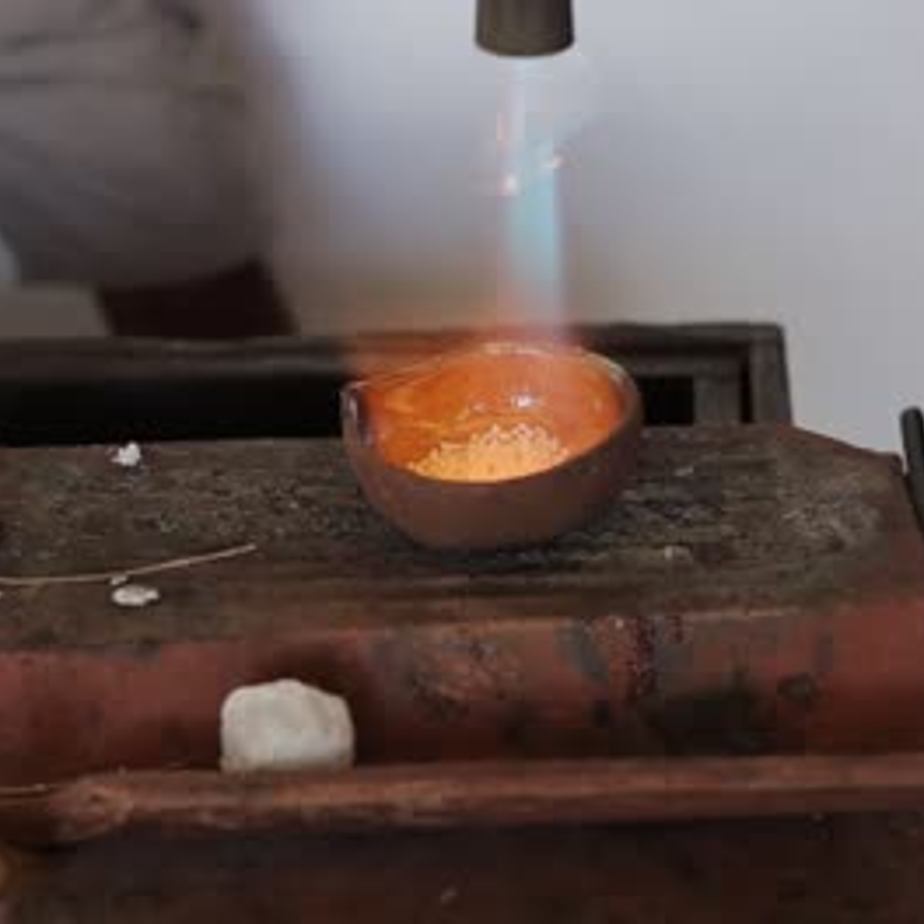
- How far does the camera sit from the white cotton wad at (285, 729)? Tell me briefly.
- Measured from the camera, the white cotton wad at (285, 729) is 1.33 meters away.
- What's your best estimate of how long the white cotton wad at (285, 729) is? Tell me briefly.
- Measured along its longest side, the white cotton wad at (285, 729) is about 0.05 meters.
